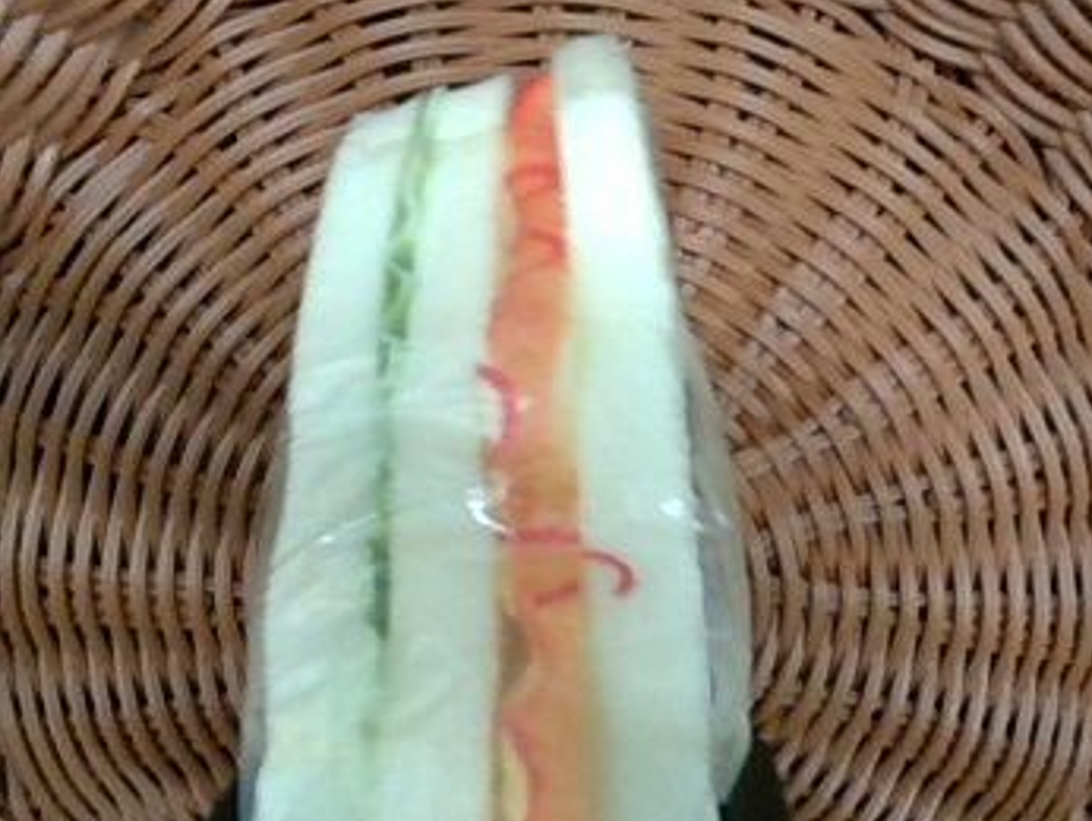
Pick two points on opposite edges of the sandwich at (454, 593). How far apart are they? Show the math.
Physical span ≈ 5.4 cm
Opposite edges: (267, 584), (746, 608)
Span in pixels = sqrt((746 - 267)^2 + (608 - 584)^2) = 480 px
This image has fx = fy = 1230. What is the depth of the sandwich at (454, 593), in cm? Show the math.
Depth = focal length * physical span / span in pixels = 1230 * 5.4 / 480 = 13.8 cm
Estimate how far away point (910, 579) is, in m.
0.216
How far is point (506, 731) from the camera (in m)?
0.124
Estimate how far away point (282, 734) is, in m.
0.128
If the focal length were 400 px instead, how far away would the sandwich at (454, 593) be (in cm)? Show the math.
Depth = focal length * physical span / span in pixels = 400 * 5.4 / 480 = 4.5 cm
